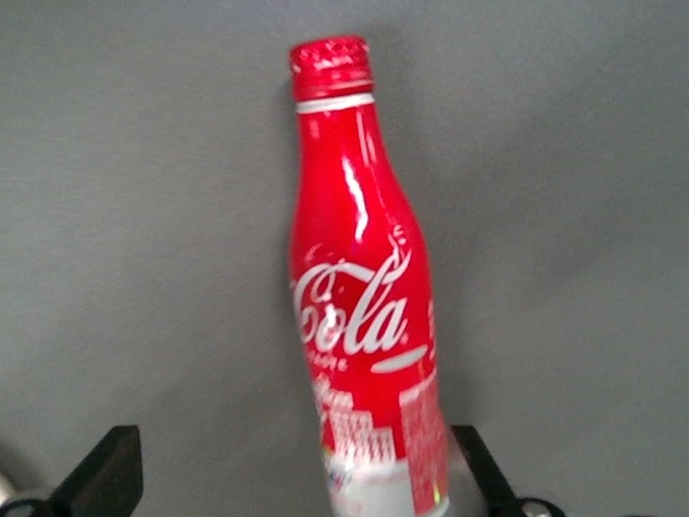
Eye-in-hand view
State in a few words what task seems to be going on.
Picking up a bottle
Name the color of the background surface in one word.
Grey
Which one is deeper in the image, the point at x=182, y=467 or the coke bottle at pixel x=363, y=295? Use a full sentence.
Between the coke bottle at pixel x=363, y=295 and the point at x=182, y=467, the greater distance from the camera belongs to the point at x=182, y=467.
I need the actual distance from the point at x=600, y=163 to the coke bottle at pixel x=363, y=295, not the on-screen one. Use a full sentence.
In the real scene, the point at x=600, y=163 and the coke bottle at pixel x=363, y=295 are separated by 0.126 meters, point to point.
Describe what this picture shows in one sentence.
A red Coca-Cola bottle with a red cap lies against a plain grey surface, with the dark fingers of a gripper on either side of its lower end.
